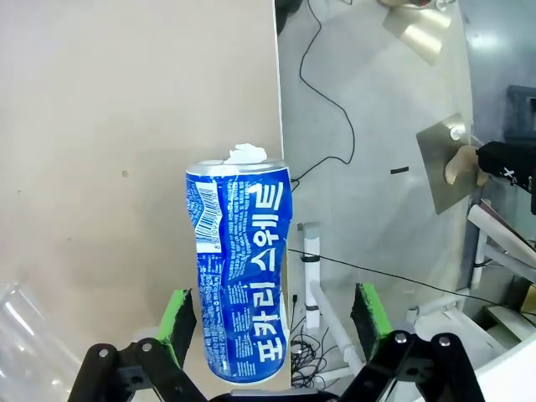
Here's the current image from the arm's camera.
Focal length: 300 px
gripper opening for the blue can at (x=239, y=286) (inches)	1.7
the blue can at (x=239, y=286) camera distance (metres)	0.147
